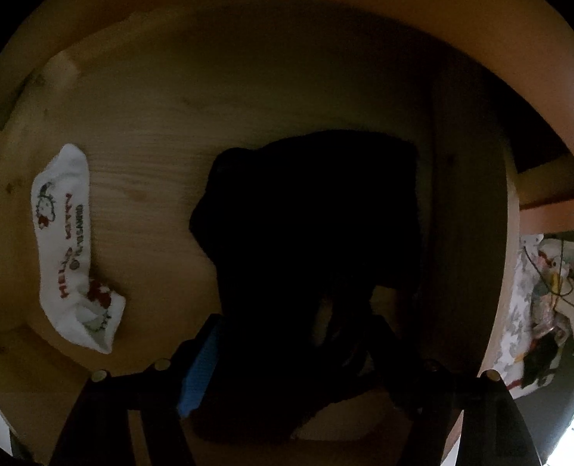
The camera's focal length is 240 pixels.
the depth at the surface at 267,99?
13.6 cm
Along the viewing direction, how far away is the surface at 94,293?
11.3 cm
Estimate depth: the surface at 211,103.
13.6 cm
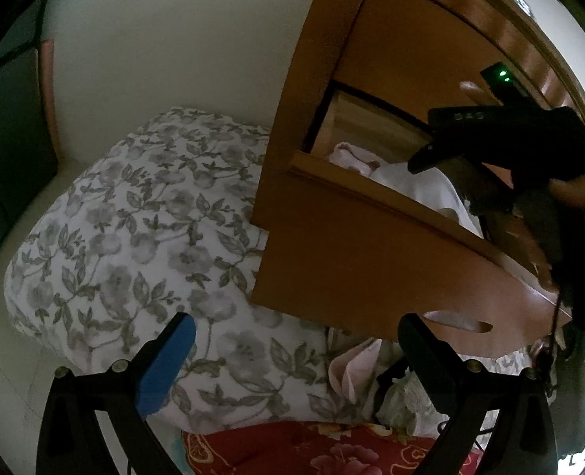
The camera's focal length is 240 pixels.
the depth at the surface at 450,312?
16.0 cm
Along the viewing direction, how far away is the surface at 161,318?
28.2 cm
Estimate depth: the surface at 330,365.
27.3 cm
